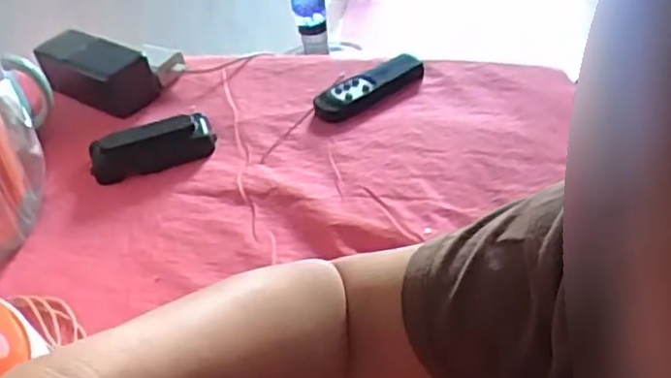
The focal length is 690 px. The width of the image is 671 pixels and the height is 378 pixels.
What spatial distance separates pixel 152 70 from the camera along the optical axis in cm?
71.2

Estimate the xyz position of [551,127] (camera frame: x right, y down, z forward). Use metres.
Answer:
(0.183, -0.052, 0.586)

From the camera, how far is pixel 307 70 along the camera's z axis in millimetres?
719

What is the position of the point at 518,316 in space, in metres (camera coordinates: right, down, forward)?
(0.082, 0.057, 0.308)

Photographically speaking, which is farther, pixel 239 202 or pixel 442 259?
pixel 239 202

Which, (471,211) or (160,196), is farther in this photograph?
(160,196)

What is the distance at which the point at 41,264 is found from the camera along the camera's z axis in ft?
1.769

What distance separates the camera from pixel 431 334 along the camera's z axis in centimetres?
33.0

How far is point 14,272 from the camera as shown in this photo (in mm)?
537

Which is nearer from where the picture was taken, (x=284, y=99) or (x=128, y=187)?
(x=128, y=187)

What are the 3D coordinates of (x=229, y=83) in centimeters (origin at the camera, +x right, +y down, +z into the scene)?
(-10.8, -10.7, 70.3)

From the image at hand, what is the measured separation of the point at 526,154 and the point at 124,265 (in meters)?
0.329

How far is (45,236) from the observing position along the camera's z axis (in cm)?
56.1

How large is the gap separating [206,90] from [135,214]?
0.187m

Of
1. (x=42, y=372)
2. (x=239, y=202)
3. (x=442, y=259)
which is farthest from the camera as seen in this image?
(x=239, y=202)

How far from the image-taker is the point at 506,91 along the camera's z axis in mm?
636

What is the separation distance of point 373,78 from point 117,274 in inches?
11.70

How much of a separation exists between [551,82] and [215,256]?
0.336 m

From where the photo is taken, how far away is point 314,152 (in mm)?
604

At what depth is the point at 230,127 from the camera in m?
0.653

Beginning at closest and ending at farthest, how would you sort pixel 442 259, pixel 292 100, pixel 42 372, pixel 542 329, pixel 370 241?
pixel 42 372, pixel 542 329, pixel 442 259, pixel 370 241, pixel 292 100

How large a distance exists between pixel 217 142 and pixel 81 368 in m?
0.419

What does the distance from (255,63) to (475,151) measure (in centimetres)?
27.3
